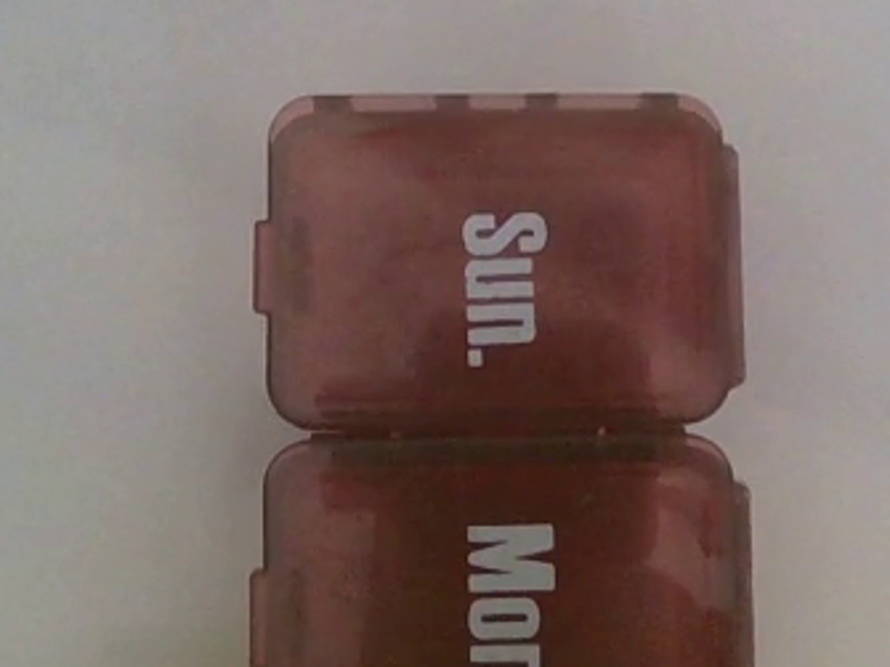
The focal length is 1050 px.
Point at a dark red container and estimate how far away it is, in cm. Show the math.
Location: (506, 264)
Endpoints: (256, 265), (737, 265)
Size in pixels = 737 - 256 = 481 px
Physical size ≈ 3.9 cm
Distance = focal length · physical size / size in pixels = 1050 · 3.9 / 481 = 8.5 cm
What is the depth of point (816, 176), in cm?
11.5
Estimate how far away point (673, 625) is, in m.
0.08
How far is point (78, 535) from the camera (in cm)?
10.4
